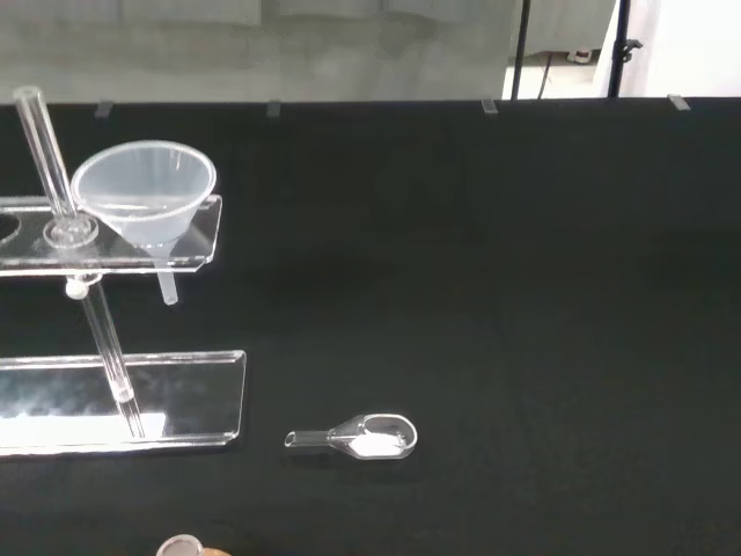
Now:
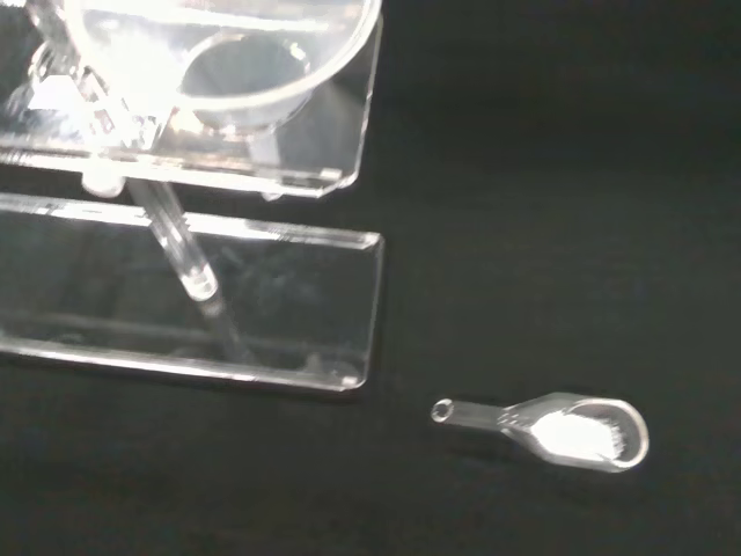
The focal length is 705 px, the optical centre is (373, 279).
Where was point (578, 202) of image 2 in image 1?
[369, 320]
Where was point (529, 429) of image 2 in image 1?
[346, 440]
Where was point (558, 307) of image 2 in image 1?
[361, 377]
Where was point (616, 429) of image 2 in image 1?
[400, 435]
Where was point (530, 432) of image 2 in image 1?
[346, 443]
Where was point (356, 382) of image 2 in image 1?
[232, 434]
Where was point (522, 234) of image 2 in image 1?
[336, 341]
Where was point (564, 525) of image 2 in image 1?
[373, 495]
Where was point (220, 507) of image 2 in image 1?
[143, 521]
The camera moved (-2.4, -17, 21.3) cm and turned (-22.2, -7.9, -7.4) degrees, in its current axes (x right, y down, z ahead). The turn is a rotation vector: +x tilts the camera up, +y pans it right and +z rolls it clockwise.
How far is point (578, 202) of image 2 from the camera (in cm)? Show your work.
Same point in image 1: (369, 320)
Lens distortion: small
With the camera's turn undone = (369, 320) rotated by (22.2, 7.9, 7.4) degrees = (483, 43)
Parallax in y = 43 - 202 = -159 px
Pixels from centre = 43 - 279 = -236 px
Depth = (focal length * move down - pixels from centre * move ahead) / parallax = (705 * (-17) - (-236) * 21.3) / (-159) = (-11985 - (-5026.8)) / (-159) = -6958.2 / (-159) = 43.8 cm
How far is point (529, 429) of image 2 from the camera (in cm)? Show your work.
Same point in image 1: (346, 440)
Lens distortion: small
With the camera's turn undone = (346, 440) rotated by (22.2, 7.9, 7.4) degrees = (442, 165)
Parallax in y = 165 - 429 = -264 px
Pixels from centre = 165 - 279 = -114 px
Depth = (focal length * move down - pixels from centre * move ahead) / parallax = (705 * (-17) - (-114) * 21.3) / (-264) = (-11985 - (-2428.2)) / (-264) = -9556.8 / (-264) = 36.2 cm
